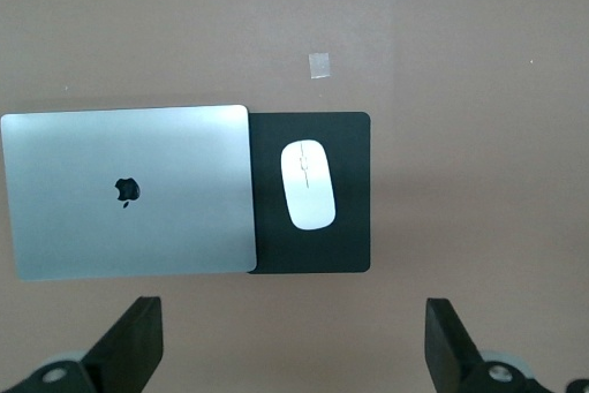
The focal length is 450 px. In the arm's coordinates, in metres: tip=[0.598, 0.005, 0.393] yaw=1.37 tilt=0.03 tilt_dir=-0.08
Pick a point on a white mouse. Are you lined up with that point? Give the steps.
White mouse: at (304, 168)
Spot straight below the gripper: (313, 153)
Offset right in the picture ≈ -0.011 m
Offset up in the picture ≈ -0.017 m
Picture right, in the arm's axes = (cos(yaw), sin(yaw)) = (cos(1.37), sin(1.37)) = (0.199, 0.980)
Picture up, in the arm's axes = (-sin(yaw), cos(yaw)) = (-0.980, 0.199)
Move = offset right × picture right + offset up × picture up = -0.011 × (0.199, 0.980) + (-0.017) × (-0.980, 0.199) = (0.014, -0.014) m
Target = tip + move = (0.598, 0.005) + (0.014, -0.014) = (0.612, -0.009) m
Distance to move = √(0.014² + (-0.014)²) = 0.01980 m
Lined up (within 0.02 m)? 0.01980 < 0.02, so yes
